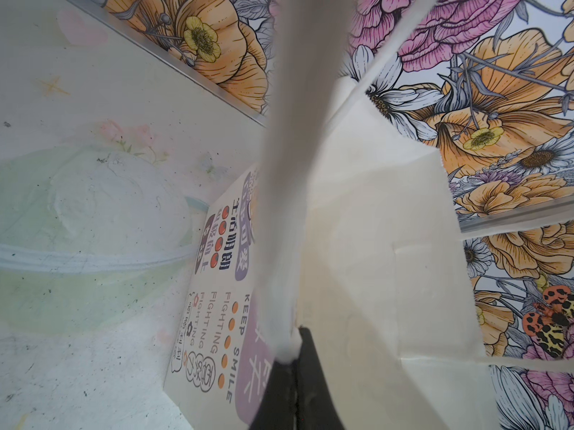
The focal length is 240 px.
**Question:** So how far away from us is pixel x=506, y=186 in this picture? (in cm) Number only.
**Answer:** 56.5

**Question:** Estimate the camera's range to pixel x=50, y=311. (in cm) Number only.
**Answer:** 24.3

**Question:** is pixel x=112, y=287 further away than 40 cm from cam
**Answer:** no

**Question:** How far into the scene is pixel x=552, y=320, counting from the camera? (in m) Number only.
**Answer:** 0.554

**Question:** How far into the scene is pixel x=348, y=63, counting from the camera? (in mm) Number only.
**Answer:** 375

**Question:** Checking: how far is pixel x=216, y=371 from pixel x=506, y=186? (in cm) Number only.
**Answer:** 72.1

